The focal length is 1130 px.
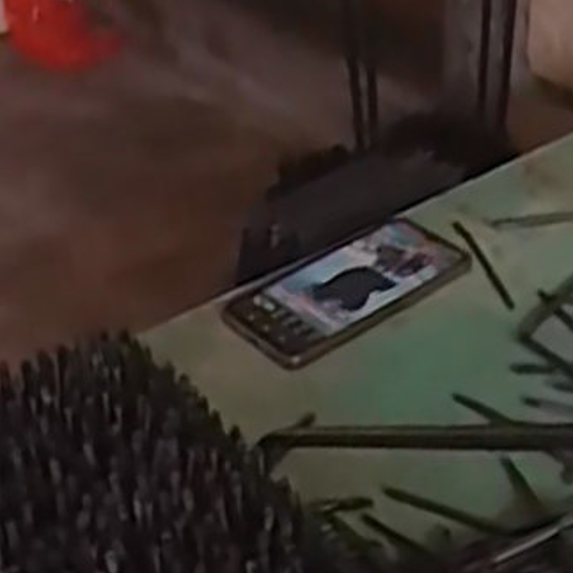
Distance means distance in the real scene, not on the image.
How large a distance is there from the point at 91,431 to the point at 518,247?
16.35 inches

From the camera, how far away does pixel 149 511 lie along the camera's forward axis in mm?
435

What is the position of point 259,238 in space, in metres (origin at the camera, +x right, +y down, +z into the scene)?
(-0.019, -0.034, 0.812)

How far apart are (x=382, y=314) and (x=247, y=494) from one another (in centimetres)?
30.8

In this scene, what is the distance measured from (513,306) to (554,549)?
219 mm

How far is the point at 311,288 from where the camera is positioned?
74.2cm

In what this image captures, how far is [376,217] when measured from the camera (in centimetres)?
82.5

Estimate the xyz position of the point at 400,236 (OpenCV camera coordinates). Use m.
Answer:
(0.080, -0.035, 0.787)

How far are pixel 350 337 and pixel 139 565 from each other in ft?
1.071

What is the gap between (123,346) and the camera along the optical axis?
1.696 feet

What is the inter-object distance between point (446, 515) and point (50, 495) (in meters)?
0.231

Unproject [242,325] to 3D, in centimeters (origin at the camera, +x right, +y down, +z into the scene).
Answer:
(-2.8, 2.5, 72.1)

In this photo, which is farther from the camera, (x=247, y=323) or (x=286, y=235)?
(x=286, y=235)

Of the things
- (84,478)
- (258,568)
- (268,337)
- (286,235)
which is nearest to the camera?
(258,568)

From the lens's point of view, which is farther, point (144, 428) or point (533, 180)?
point (533, 180)

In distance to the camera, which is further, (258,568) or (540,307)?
(540,307)

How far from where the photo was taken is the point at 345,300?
73.6 centimetres

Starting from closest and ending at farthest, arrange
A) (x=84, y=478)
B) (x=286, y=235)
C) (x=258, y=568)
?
(x=258, y=568) → (x=84, y=478) → (x=286, y=235)

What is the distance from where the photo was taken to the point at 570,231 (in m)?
0.805

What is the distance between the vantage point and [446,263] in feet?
2.485

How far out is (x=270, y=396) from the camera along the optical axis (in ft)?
2.211

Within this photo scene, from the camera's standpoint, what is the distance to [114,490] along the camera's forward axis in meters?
0.441

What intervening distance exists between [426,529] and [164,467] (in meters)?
0.186
